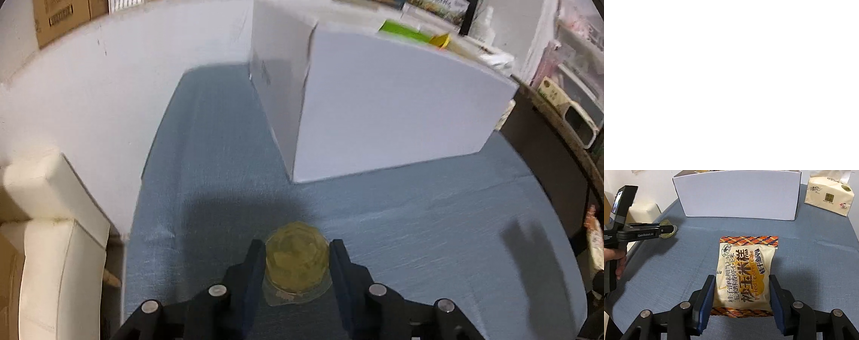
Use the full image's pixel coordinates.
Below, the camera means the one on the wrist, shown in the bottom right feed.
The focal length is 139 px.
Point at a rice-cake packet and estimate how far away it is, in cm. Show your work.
Location: (744, 275)
Edges: (716, 273), (768, 277)
Size in the image = sqrt((768 - 716)**2 + (277 - 273)**2) = 52 px
True size ~ 4.5 cm
Depth = focal length * true size / size in the image = 139 * 4.5 / 52 = 12.0 cm
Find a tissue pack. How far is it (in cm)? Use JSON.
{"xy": [829, 193], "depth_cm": 28.7}
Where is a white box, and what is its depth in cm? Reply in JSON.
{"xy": [738, 193], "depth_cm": 28.1}
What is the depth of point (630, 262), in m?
0.264
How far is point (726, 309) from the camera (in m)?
0.104
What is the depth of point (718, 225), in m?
0.319
